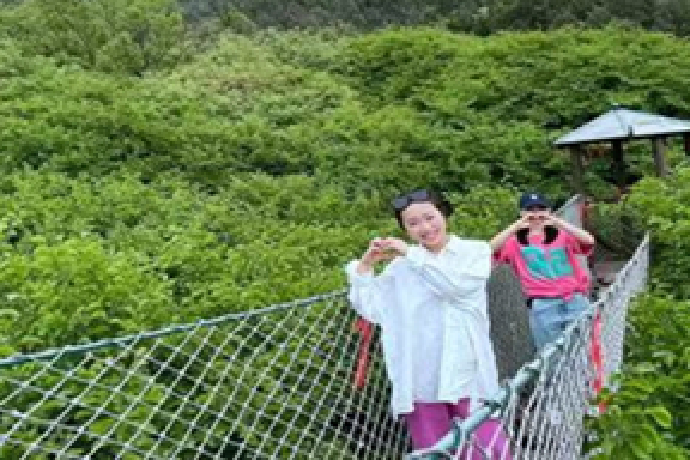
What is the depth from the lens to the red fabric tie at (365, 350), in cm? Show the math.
Edge pixels: (365, 319), (359, 390)
Physical size across the view ≈ 24.2 cm
Size in pixels = √((365 - 359)² + (390 - 319)²) = 71 px
Focal length ≈ 710 px
Distance from the camera = focal length · physical size / size in pixels = 710 · 24.2 / 71 = 242.0 cm
